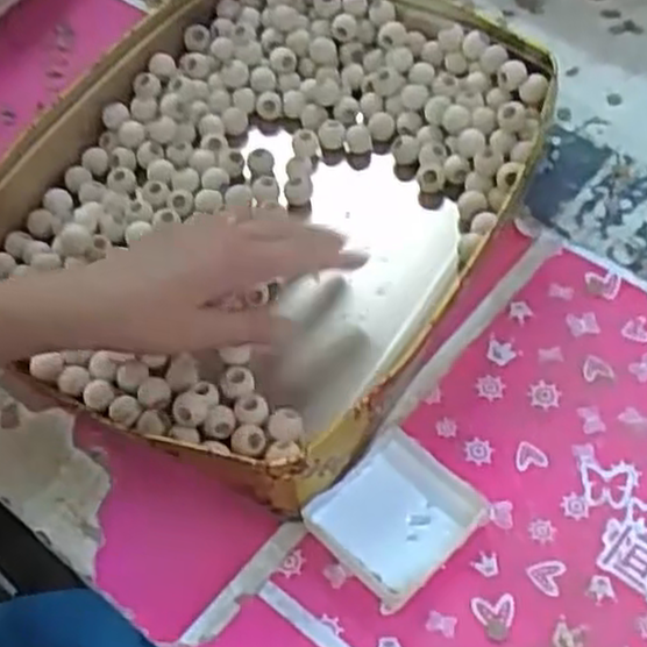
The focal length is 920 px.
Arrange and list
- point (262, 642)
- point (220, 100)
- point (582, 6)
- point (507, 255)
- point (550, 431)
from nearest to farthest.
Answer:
point (262, 642) < point (550, 431) < point (507, 255) < point (220, 100) < point (582, 6)

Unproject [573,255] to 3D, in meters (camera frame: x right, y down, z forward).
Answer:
(0.162, -0.044, 0.603)

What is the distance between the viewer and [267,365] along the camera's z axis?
1.821ft

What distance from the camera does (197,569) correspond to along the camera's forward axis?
1.611ft

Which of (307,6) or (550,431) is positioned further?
(307,6)

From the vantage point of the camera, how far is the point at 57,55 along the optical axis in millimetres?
747

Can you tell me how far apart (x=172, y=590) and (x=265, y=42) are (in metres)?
0.408

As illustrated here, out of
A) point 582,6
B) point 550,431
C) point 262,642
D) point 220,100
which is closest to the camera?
point 262,642

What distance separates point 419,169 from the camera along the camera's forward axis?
24.76 inches

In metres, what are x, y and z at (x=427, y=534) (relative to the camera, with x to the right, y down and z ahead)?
(0.056, 0.114, 0.496)

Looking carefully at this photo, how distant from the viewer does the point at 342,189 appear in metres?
0.647

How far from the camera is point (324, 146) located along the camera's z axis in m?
0.655

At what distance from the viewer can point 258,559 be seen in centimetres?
48.9

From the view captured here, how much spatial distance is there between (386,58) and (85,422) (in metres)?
0.339

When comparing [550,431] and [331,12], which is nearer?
[550,431]

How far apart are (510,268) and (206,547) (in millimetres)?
257

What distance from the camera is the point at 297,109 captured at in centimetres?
67.0

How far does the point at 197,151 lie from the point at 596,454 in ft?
1.086

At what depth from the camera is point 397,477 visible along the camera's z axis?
1.697 feet

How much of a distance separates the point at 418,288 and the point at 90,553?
25.1 cm

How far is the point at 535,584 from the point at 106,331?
25.9 centimetres

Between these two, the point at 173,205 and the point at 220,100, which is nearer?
the point at 173,205

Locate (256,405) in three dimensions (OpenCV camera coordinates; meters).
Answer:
(-0.038, 0.047, 0.525)
